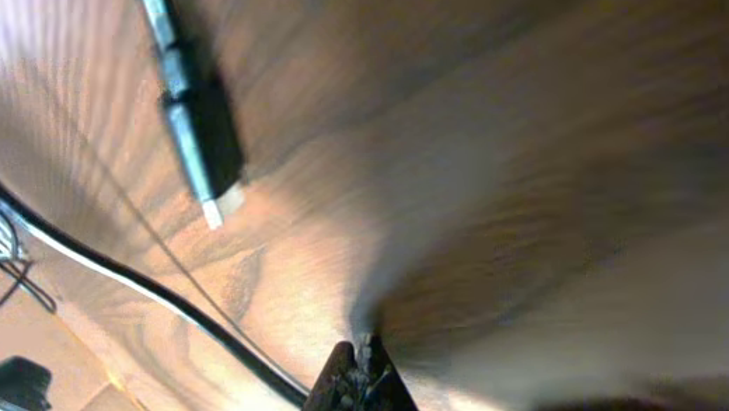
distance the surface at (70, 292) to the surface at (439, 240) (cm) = 43.1
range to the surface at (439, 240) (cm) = 6.1
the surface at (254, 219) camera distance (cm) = 9.0
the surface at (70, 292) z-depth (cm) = 39.0
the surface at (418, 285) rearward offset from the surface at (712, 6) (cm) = 3.9
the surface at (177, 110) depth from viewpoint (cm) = 6.6
